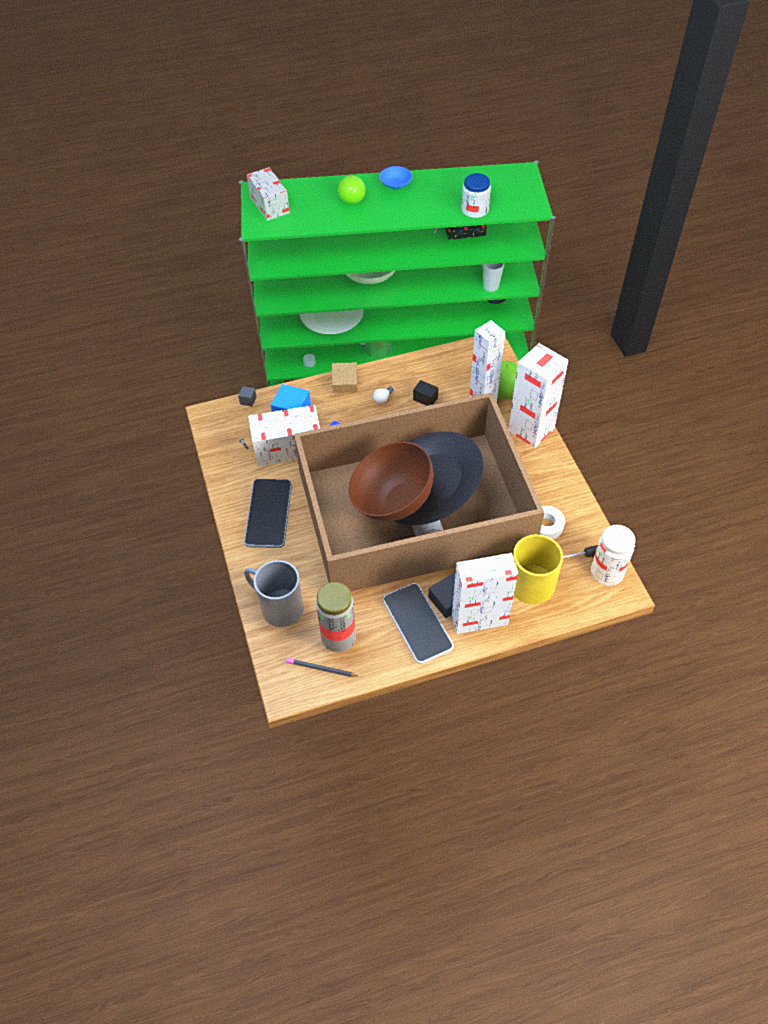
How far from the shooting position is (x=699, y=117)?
2544 millimetres

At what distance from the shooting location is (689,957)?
7.161 feet

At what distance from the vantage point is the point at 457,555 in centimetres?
174.0

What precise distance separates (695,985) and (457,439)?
138.6cm

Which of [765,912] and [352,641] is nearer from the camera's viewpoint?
[352,641]

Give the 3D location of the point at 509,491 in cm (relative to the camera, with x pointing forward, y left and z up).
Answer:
(186.0, -24.8, 4.0)

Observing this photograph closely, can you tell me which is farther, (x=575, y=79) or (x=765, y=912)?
(x=575, y=79)

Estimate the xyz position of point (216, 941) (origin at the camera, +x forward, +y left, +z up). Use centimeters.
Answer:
(221.9, 39.4, -101.1)

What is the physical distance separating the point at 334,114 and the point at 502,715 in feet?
9.402

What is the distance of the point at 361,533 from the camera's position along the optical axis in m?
1.817

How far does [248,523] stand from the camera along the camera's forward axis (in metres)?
1.828

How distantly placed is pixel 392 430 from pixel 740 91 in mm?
3304

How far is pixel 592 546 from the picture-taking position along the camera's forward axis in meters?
1.772

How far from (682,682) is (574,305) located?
58.89 inches

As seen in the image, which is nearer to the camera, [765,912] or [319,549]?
[319,549]

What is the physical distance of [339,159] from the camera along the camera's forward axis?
396.6 centimetres

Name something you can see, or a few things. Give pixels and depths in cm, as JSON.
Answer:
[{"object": "phone", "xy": [268, 513], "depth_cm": 184.1}]

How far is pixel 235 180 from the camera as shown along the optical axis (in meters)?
3.894
